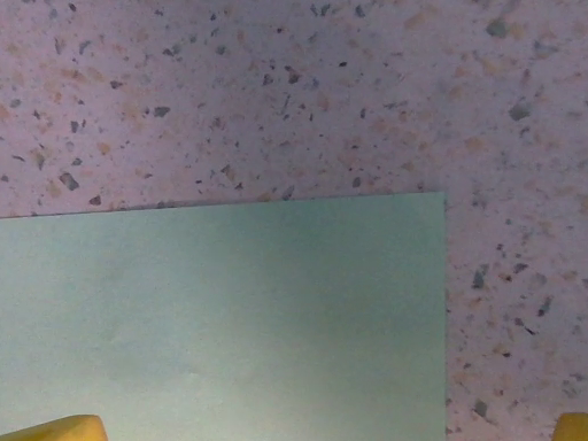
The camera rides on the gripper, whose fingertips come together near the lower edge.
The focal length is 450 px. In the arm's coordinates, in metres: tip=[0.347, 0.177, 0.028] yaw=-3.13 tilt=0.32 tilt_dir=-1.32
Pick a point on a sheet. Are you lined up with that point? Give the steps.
Sheet: at (216, 358)
Where the gripper would land: (332, 401)
Error right in the image ≈ -0.029 m
Error up in the image ≈ 0.011 m
Image right, in the arm's axes = (cos(yaw), sin(yaw)) = (cos(-3.13), sin(-3.13)) = (-1.000, -0.012)
Image up, in the arm's axes = (-sin(yaw), cos(yaw)) = (0.012, -1.000)
Move = error right × image right + error up × image up = -0.029 × (-1.000, -0.012) + 0.011 × (0.012, -1.000) = (0.029, -0.011) m
Goal = tip + move = (0.347, 0.177) + (0.029, -0.011) = (0.376, 0.166) m
Distance to move = √(0.029² + (-0.011)²) = 0.031 m
Lined up (within 0.02 m)? 0.031 ≥ 0.02, so no
